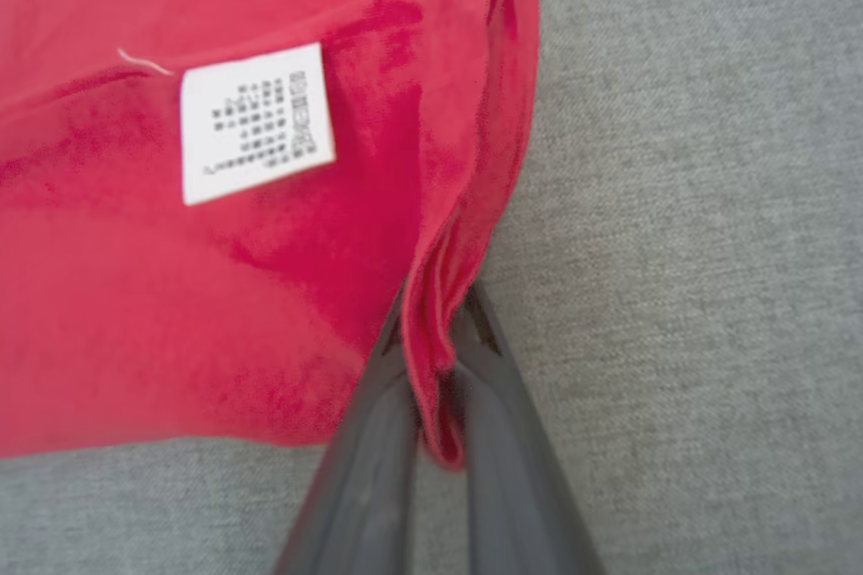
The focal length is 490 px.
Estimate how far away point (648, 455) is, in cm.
9.1
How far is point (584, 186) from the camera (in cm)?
10.3
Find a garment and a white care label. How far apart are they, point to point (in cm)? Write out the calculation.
Garment: at (60, 311), depth: about 11.2 cm
White care label: at (255, 102), depth: about 9.3 cm
Gap in the image plane: about 6.8 cm
Depth gap = 11.2 - 9.3 = 1.9 cm
Total distance = sqrt(gap in the image plane^2 + depth gap^2) = sqrt(6.8^2 + 1.9^2) = 7.1 cm
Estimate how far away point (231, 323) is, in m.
0.11
